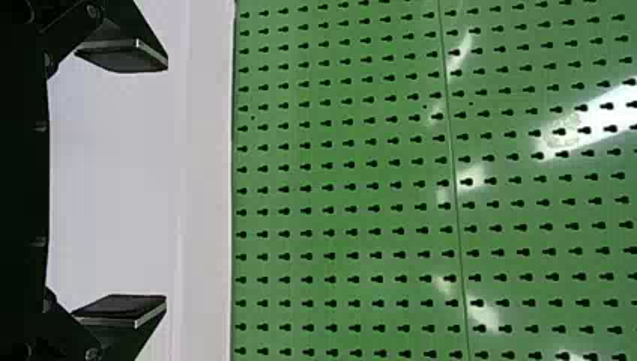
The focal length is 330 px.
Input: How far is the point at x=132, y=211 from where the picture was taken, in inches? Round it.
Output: 18
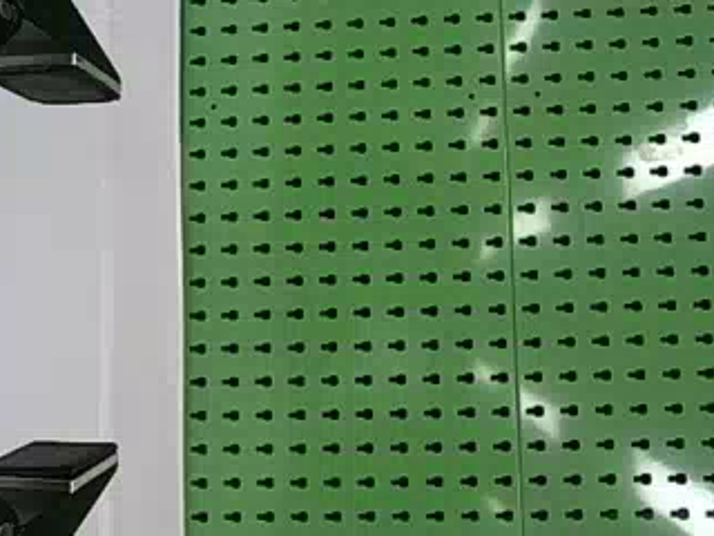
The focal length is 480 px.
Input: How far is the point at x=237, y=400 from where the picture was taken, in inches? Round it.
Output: 29
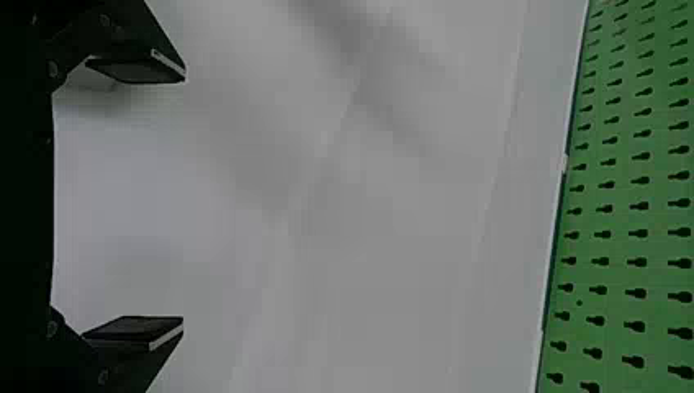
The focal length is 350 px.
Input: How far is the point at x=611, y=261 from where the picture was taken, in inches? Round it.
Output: 24
